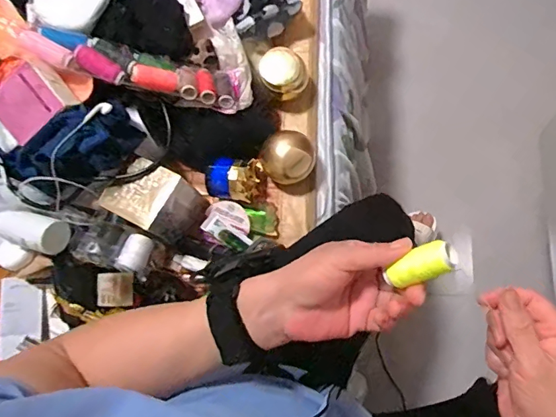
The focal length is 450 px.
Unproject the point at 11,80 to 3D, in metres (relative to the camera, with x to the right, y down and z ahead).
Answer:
(-0.297, -0.145, 0.572)

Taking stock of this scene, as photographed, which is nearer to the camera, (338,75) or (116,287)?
(116,287)

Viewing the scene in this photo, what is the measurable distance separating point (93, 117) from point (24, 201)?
15.8 centimetres

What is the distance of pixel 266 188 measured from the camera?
671mm

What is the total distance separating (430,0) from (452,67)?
0.812 ft

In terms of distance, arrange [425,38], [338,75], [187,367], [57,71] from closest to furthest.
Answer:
[187,367] < [57,71] < [338,75] < [425,38]

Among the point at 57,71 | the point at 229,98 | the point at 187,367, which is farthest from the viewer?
the point at 229,98

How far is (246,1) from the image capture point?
26.11 inches

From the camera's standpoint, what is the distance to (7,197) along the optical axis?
24.64 inches

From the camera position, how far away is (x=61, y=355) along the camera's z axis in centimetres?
38.6

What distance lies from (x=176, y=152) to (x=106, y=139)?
11.7 centimetres

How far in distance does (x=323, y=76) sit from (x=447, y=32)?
1.120 m

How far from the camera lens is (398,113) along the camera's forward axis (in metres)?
1.705

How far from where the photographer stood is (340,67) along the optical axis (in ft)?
2.397

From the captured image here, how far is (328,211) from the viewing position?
0.670 meters

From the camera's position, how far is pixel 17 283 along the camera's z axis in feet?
2.187

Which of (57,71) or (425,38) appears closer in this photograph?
(57,71)

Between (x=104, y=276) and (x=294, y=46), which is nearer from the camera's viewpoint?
(x=104, y=276)

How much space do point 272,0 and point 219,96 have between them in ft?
0.590

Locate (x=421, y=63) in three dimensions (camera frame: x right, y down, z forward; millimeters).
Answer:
(551, -554, 1675)

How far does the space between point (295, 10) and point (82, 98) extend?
1.053 ft

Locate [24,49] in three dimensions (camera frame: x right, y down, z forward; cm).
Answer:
(-27.8, -17.7, 56.1)

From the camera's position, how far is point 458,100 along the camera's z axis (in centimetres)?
160.6
